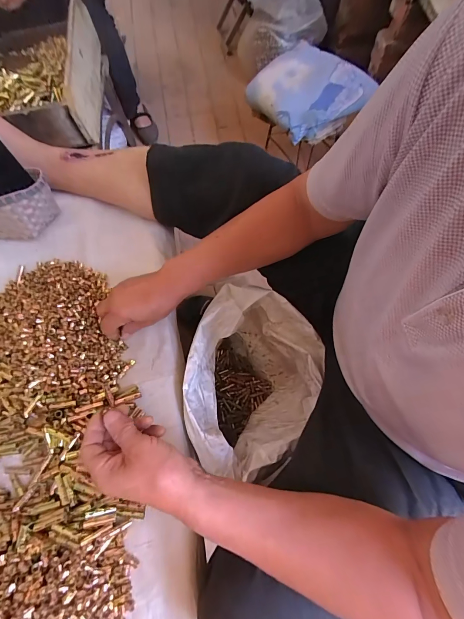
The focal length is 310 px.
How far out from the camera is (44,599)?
35.8 centimetres

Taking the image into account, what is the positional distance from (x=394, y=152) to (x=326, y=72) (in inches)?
44.13

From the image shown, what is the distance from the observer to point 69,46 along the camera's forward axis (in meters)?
0.815

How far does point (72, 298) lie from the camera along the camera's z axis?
50.6 centimetres

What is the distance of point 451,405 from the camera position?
25.9 centimetres

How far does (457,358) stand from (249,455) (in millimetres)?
341

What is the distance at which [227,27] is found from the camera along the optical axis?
7.093 ft

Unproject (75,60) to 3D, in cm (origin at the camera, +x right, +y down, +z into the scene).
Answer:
(-42.2, -66.9, 82.5)

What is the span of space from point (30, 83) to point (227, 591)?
1184 millimetres

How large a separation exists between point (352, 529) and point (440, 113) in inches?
14.33

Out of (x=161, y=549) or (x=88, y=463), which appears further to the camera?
(x=161, y=549)

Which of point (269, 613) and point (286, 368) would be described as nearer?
point (269, 613)

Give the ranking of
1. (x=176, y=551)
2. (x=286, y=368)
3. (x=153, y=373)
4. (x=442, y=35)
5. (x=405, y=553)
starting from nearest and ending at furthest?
(x=442, y=35) < (x=405, y=553) < (x=176, y=551) < (x=153, y=373) < (x=286, y=368)

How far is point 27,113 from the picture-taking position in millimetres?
736

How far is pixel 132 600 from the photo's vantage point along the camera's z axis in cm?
38.1

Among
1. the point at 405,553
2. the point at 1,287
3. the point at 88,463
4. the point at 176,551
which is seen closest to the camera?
the point at 405,553

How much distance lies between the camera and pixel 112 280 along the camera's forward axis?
1.818 feet

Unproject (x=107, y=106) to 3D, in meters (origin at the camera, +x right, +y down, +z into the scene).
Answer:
(-0.487, -0.793, 1.199)

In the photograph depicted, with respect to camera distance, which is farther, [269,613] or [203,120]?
[203,120]

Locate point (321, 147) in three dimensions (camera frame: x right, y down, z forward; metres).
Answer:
(0.357, -0.644, 1.219)

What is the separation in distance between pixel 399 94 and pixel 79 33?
1.017 m

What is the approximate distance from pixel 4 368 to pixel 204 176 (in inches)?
17.19

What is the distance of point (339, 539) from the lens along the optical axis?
0.291 meters
